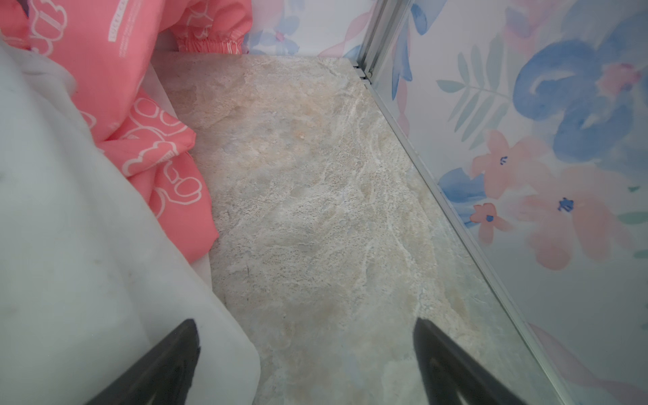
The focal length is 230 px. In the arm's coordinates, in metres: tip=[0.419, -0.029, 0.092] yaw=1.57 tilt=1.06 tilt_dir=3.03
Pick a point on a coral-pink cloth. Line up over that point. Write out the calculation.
Coral-pink cloth: at (98, 37)
Going straight down, the gripper lands at: (283, 344)
Offset right in the picture ~ -0.141 m
Offset up in the picture ~ 0.160 m
Picture right, in the arm's axes = (cos(yaw), sin(yaw)) = (cos(1.57), sin(1.57)) = (0.001, 1.000)
Picture up, in the arm's axes = (-sin(yaw), cos(yaw)) = (-1.000, 0.001)
Move = offset right * picture right + offset up * picture up = -0.141 * (0.001, 1.000) + 0.160 * (-1.000, 0.001) = (-0.160, -0.141) m
Target = tip + move = (0.419, -0.029) + (-0.160, -0.141) = (0.259, -0.170) m
Length of the move = sqrt((-0.160)**2 + (-0.141)**2) = 0.213 m
Already lined up (within 0.02 m)? 0.213 >= 0.02, so no
